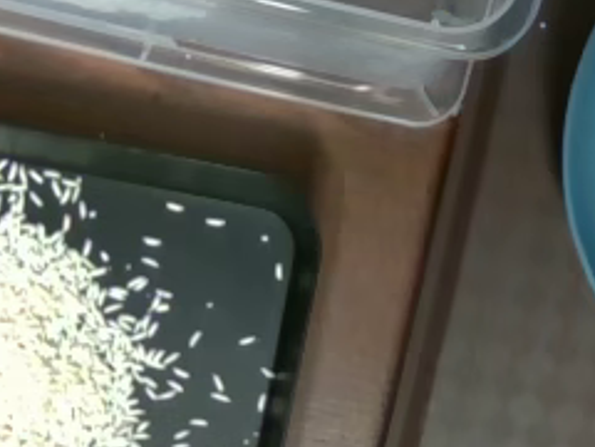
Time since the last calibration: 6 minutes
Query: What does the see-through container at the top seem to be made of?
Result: Plastic
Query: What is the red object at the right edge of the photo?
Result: It's blue, not red
Query: Quick one: depth of the black bin at pixel <254, 219>, in cm?
Result: 31.4
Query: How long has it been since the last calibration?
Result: It has been 6 minutes since the last calibration.
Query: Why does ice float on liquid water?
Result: Ice floats because it is less dense than liquid water.
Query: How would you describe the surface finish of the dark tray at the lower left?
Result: Plain and smooth
